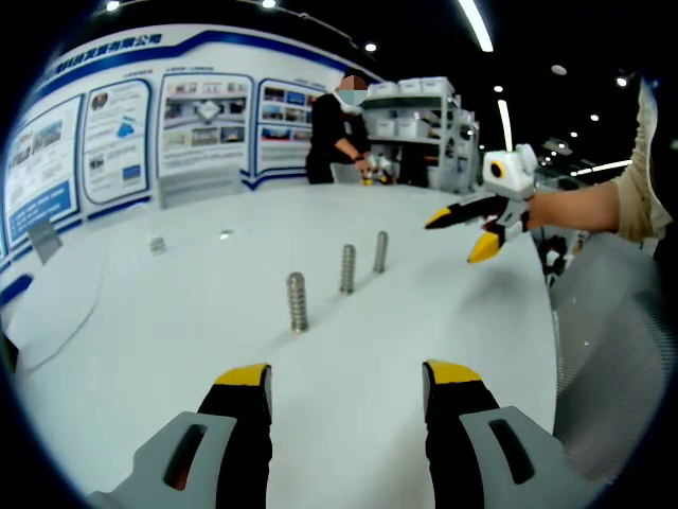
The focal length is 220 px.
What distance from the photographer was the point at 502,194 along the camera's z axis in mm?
258

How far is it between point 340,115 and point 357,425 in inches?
62.95

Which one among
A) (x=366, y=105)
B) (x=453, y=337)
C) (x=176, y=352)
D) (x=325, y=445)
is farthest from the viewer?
(x=366, y=105)

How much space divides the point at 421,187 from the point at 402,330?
2305 mm

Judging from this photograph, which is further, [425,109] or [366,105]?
[366,105]

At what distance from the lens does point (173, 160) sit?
1.387 metres

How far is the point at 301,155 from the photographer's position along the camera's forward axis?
2348mm

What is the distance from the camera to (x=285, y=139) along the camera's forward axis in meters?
2.121

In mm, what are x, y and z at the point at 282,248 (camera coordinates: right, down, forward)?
(-104, -19, 378)

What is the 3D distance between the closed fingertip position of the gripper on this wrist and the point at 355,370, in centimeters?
5.6

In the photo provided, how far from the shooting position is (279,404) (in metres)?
0.129

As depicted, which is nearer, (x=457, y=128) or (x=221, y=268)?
(x=221, y=268)

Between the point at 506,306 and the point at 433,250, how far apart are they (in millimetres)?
191

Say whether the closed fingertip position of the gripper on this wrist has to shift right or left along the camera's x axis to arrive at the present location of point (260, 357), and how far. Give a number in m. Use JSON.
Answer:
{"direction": "left", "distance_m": 0.073}

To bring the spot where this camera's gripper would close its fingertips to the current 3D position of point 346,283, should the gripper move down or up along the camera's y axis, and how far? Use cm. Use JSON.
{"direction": "up", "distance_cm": 3.1}

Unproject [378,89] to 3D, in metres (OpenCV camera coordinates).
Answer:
(0.440, -2.080, 2.155)

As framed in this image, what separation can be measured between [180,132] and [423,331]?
218.3 cm

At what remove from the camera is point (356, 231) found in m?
0.484

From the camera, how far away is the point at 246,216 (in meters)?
0.575

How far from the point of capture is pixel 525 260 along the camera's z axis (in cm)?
39.3

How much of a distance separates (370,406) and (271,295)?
0.169m

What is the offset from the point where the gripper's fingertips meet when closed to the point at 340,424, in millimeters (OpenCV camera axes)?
(-5, 49, 3)

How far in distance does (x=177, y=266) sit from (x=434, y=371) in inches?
14.70

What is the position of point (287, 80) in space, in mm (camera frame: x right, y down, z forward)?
(-595, -1939, 1806)

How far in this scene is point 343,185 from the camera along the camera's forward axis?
1.355 m

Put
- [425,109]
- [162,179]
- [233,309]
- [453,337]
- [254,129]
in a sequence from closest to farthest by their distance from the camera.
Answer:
[453,337], [233,309], [162,179], [254,129], [425,109]
